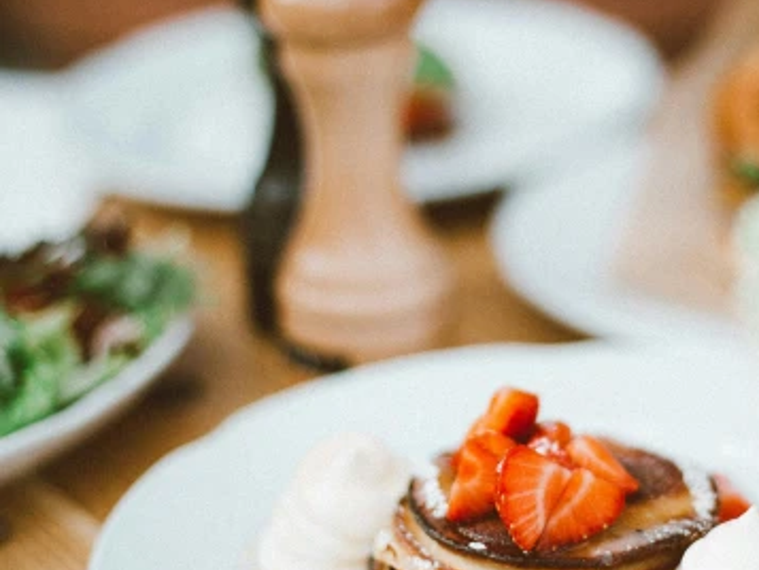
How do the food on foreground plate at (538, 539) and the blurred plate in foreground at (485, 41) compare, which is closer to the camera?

The food on foreground plate

